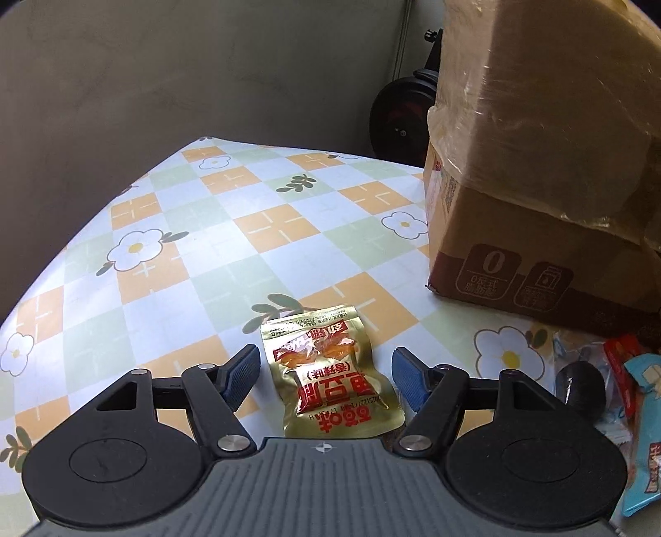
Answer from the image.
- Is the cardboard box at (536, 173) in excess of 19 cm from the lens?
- no
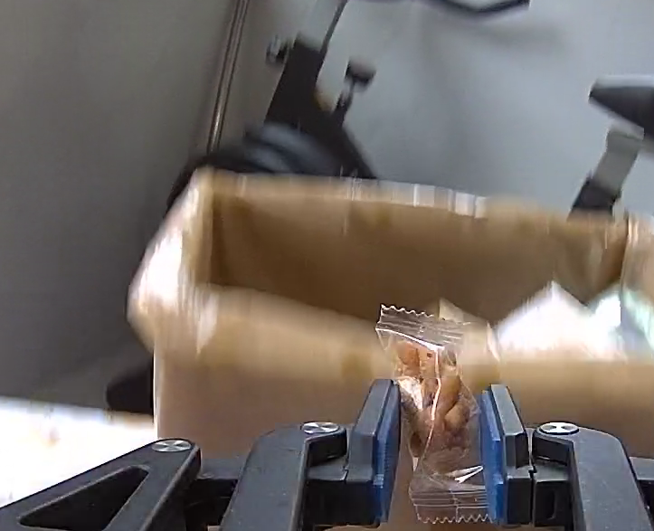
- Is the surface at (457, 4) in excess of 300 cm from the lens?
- no
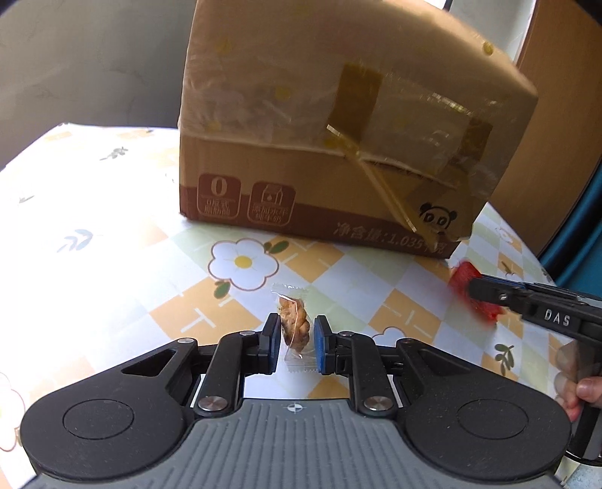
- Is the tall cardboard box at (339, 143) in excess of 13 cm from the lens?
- yes
